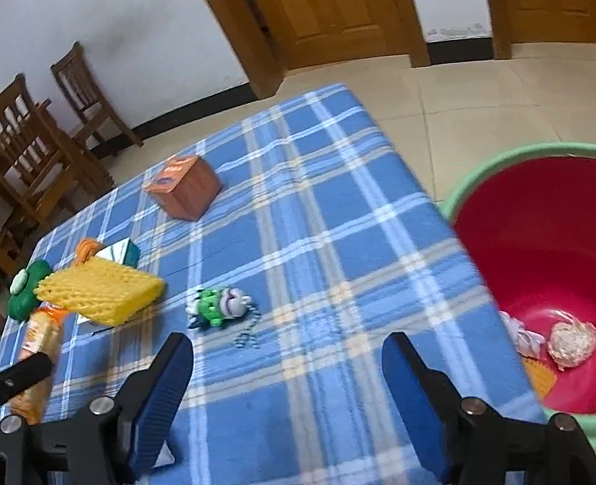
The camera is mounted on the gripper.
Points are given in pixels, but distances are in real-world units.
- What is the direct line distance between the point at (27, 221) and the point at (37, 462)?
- My estimate is 163.8 cm.
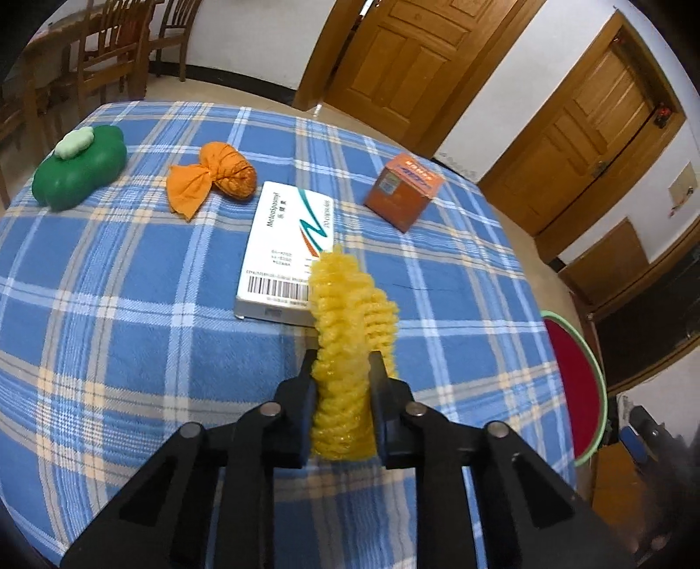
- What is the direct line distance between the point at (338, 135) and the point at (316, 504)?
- My estimate is 33.0 cm.
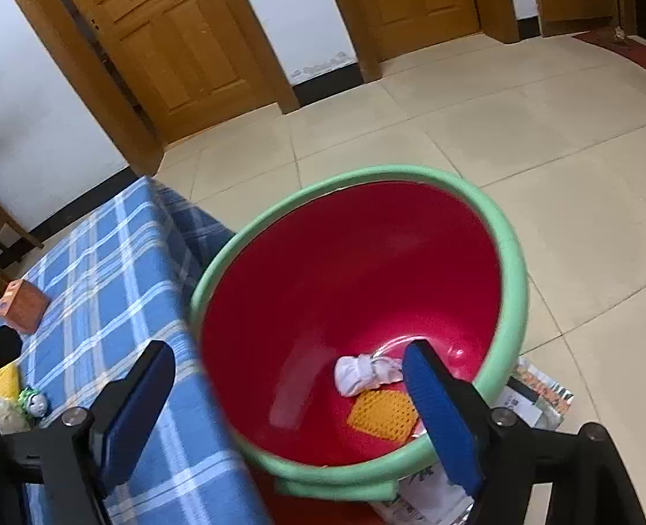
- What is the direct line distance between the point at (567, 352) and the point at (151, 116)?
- My estimate is 223.8 cm.
